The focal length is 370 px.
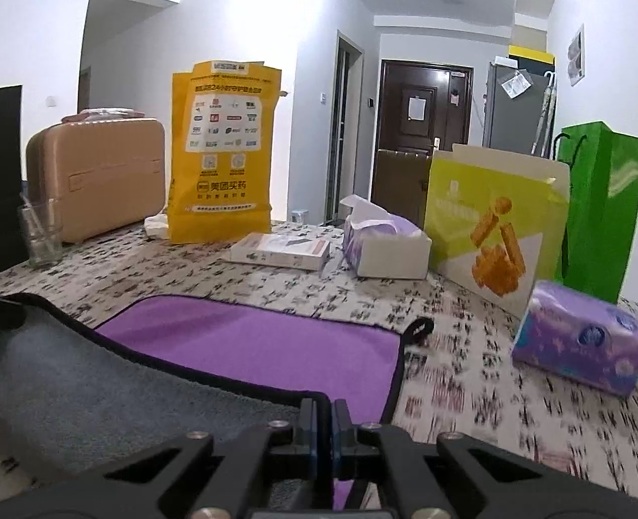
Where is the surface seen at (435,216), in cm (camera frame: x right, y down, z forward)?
(17.1, -6.6, 53.2)

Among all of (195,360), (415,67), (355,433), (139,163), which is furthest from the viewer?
(415,67)

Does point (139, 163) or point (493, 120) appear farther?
point (493, 120)

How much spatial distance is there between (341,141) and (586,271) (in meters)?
3.835

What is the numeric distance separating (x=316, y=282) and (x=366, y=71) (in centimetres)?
440.5

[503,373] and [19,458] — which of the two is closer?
[19,458]

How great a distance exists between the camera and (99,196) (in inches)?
24.93

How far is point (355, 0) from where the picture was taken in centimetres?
342.2

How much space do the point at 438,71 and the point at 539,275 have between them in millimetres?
4718

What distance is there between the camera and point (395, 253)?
495mm

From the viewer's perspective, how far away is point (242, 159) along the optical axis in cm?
58.9

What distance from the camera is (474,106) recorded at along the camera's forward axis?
4.151 meters

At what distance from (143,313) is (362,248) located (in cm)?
28.2

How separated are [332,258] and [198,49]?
127.30 inches

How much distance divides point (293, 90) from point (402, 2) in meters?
2.076

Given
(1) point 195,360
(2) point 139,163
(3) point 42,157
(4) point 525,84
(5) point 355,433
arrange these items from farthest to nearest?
(4) point 525,84 → (2) point 139,163 → (3) point 42,157 → (1) point 195,360 → (5) point 355,433

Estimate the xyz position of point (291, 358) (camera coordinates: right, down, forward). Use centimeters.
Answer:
(-2.3, 8.1, 29.9)

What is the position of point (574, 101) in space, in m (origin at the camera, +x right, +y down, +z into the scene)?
(1.556, -1.063, 1.788)

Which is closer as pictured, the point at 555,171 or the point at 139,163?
the point at 555,171

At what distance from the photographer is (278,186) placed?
3.049 m

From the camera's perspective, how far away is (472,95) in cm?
411.5

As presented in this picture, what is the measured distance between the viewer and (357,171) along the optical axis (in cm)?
451.5

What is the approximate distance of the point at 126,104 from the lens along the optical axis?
11.020 ft
